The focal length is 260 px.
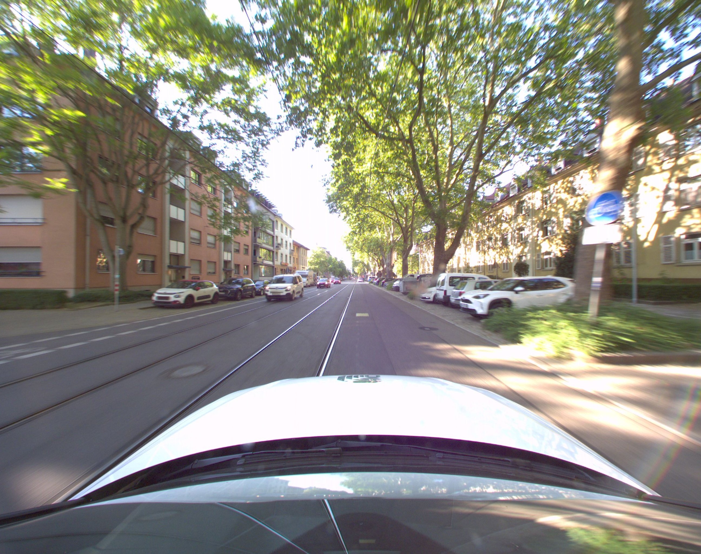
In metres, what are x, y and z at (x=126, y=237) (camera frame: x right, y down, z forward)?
(-13.03, -2.12, 14.93)

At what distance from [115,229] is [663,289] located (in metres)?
30.7

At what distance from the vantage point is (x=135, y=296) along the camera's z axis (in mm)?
14916

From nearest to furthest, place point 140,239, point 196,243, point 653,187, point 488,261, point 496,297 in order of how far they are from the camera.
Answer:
point 496,297, point 653,187, point 140,239, point 196,243, point 488,261

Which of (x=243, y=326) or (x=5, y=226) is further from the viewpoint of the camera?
(x=5, y=226)

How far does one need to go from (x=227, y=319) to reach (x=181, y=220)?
1821 centimetres

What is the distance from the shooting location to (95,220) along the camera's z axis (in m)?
13.8

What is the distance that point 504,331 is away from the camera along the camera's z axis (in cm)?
669

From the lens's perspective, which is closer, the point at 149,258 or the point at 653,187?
the point at 653,187

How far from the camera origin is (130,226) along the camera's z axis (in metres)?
15.7

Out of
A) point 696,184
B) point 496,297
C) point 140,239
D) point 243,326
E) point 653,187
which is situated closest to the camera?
point 243,326

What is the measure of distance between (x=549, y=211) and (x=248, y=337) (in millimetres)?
27820

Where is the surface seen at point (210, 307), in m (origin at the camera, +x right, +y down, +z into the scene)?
(-7.96, 1.74, 14.38)

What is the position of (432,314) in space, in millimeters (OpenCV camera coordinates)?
(3383, 1665, 11445)

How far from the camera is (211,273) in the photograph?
28.5 m

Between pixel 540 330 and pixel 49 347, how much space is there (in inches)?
427

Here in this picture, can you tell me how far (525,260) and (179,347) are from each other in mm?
30896

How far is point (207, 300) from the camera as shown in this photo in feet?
51.0

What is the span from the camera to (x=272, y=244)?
49420 mm

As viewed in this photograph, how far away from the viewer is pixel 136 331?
770 cm

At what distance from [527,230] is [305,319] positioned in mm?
26675

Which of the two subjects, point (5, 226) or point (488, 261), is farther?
point (488, 261)

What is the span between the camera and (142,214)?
16.2 meters
